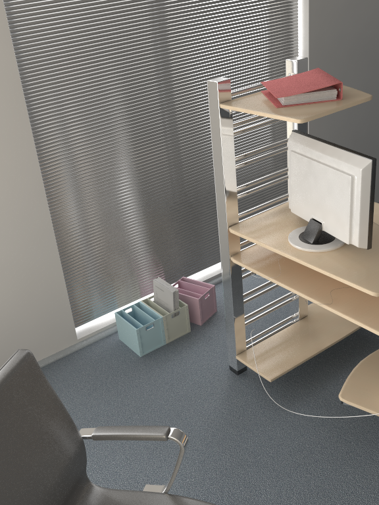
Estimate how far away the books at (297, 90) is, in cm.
242.8
